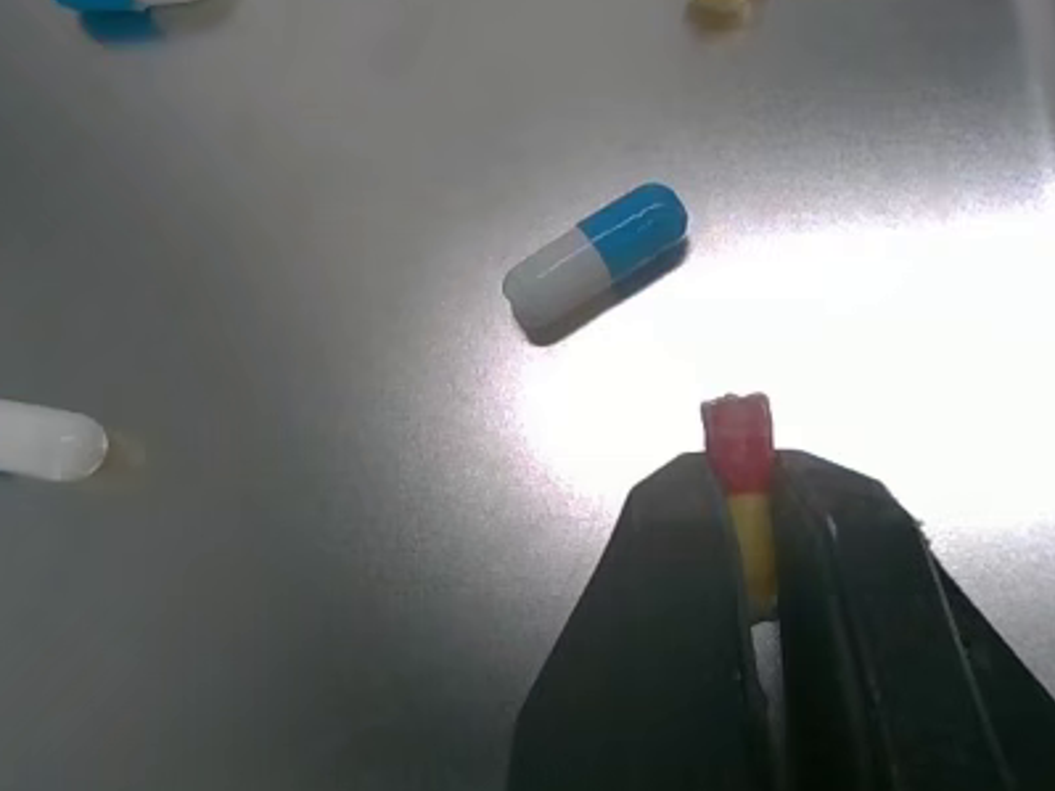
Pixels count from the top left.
> How far does the blue-white capsule @ (593, 257) extend at its longest (metres)?
0.021 metres
> What distance is the red-yellow capsule @ (739, 451) from the camera at (metres)?
0.101 metres
